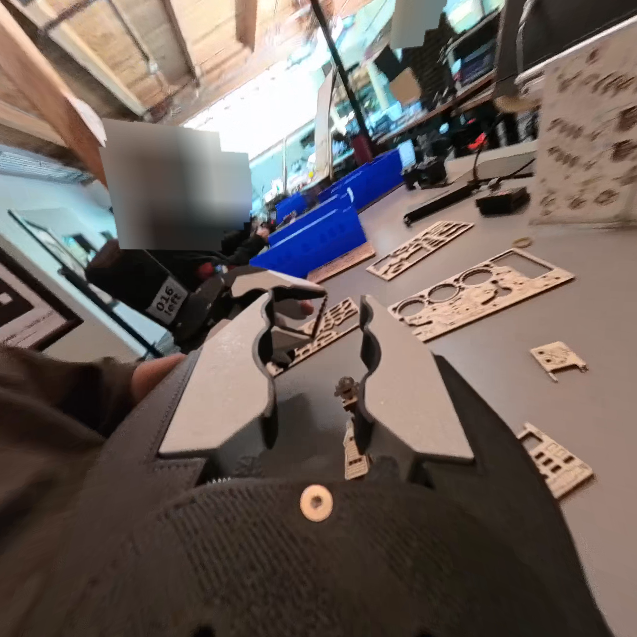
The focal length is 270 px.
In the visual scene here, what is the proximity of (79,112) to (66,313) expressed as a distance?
151.6 cm

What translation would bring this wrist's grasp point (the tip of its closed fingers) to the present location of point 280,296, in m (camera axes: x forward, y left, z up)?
(0.063, 0.031, 0.003)

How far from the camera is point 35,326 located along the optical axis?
0.648m

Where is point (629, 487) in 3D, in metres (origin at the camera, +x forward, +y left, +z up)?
(0.134, -0.155, -0.084)

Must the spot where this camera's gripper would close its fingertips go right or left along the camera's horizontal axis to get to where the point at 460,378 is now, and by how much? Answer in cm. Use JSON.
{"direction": "right", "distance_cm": 4.4}

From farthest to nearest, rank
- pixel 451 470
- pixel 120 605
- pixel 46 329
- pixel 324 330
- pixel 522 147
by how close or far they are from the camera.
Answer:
pixel 46 329
pixel 522 147
pixel 324 330
pixel 451 470
pixel 120 605

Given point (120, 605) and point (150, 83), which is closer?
point (120, 605)

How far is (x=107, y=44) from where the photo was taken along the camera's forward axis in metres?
3.507

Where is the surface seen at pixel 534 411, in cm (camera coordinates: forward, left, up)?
(18.1, -14.6, -6.3)

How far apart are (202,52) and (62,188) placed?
328.7cm

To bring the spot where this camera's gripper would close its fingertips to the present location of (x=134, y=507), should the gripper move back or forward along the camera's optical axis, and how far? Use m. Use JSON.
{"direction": "back", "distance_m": 0.100}

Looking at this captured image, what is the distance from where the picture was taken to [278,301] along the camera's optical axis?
222 mm

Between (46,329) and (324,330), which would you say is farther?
(46,329)

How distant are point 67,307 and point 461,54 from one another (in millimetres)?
2494

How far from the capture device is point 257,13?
4.178 metres

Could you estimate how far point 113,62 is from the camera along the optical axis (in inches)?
149.68

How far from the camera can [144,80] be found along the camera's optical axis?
175.67 inches

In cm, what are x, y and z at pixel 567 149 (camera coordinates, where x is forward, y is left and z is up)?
(28.1, -26.2, 17.8)

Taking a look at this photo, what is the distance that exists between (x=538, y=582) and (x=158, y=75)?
21.541ft

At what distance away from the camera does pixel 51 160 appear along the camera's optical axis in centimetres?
428.4

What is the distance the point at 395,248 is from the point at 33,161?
5.952 metres

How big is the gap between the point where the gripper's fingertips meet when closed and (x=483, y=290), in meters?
0.231

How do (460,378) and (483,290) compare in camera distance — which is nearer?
(460,378)

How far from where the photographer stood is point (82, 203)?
4.695 metres

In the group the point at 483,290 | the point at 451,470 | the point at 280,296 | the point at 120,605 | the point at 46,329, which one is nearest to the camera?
the point at 120,605

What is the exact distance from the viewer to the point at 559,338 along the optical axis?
8.33 inches

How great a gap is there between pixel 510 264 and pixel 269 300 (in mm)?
314
